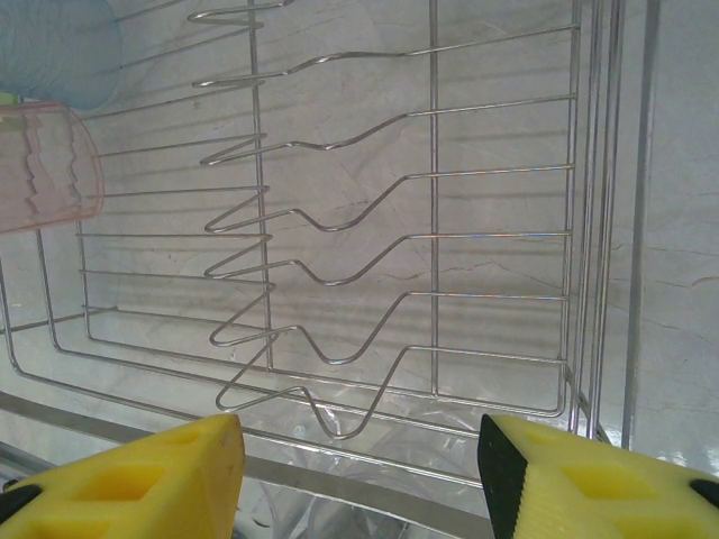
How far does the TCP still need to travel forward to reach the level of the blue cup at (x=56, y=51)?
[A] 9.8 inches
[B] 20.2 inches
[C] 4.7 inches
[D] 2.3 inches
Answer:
[A] 9.8 inches
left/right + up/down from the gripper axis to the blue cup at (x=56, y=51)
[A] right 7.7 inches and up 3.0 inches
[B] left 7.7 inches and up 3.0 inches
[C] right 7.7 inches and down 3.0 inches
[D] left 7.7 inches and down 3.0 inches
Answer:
[B] left 7.7 inches and up 3.0 inches
